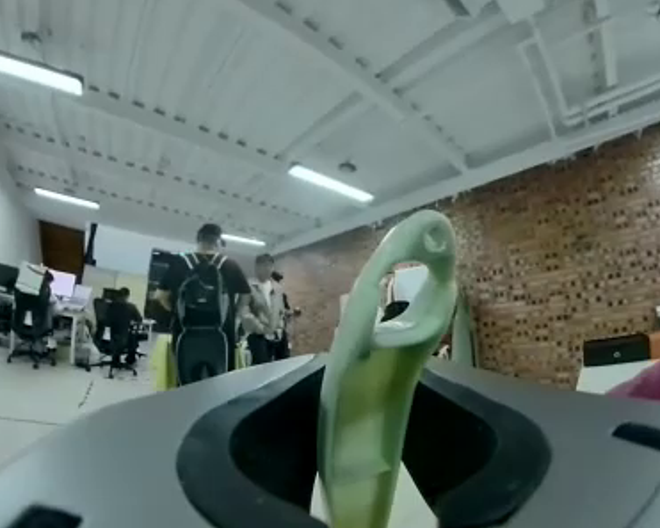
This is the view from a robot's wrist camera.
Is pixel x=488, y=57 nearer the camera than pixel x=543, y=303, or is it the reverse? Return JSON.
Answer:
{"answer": "pixel x=488, y=57"}
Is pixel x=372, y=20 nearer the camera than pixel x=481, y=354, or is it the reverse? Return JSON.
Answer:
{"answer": "pixel x=372, y=20"}
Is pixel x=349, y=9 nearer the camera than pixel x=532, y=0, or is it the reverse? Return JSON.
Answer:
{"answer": "pixel x=532, y=0"}
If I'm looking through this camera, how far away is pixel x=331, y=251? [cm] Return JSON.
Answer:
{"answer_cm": 484}
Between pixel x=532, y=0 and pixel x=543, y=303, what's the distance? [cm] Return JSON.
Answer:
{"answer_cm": 251}
